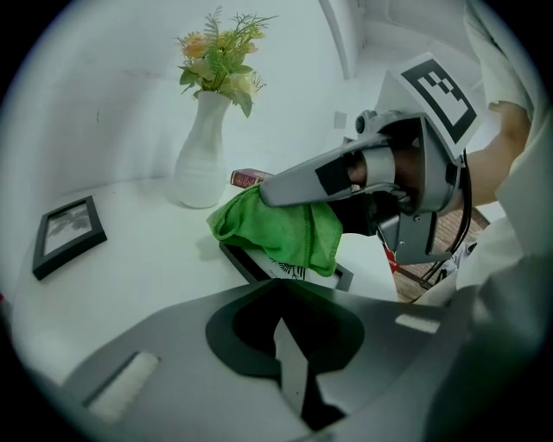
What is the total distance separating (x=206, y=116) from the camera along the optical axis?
0.160 metres

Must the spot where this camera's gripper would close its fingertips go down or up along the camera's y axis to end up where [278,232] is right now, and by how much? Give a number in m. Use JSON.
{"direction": "up", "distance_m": 0.040}

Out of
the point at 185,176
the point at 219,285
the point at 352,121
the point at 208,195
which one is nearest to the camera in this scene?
the point at 219,285

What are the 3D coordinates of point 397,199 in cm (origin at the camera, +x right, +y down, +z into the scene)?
(11.8, -1.9, 10.2)

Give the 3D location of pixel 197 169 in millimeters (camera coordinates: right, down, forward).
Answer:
(-128, -79, 181)

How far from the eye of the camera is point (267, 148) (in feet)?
2.092

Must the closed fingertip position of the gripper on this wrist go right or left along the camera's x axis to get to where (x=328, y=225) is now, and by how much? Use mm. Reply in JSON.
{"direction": "right", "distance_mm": 39}

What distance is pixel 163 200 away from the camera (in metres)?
0.205

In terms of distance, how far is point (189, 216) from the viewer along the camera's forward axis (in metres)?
0.193

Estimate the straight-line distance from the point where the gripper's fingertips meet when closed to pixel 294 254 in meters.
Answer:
0.027

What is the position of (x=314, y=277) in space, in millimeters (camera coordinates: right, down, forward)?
(45, 72, 150)

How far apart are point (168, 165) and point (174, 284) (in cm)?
37.6

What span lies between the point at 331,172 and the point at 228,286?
0.457ft

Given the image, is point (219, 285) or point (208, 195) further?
point (208, 195)

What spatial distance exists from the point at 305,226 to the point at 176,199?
255 mm

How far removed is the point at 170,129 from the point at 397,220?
50.7 centimetres

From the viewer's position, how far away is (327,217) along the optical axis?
4.65 inches

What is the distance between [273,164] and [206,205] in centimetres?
61.5

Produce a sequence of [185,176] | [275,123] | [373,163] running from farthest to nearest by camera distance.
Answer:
[275,123]
[185,176]
[373,163]

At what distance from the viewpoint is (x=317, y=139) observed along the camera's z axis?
45.13 inches

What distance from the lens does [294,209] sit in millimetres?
124

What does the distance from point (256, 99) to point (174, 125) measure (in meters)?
0.349

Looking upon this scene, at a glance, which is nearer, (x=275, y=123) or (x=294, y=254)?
(x=294, y=254)

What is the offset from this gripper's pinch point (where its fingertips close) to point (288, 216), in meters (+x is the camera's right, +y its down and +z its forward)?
(0.001, -0.056, 0.015)

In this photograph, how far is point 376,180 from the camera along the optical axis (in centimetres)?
8.9

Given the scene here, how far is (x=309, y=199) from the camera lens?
107 millimetres

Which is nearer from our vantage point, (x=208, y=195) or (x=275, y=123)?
(x=208, y=195)
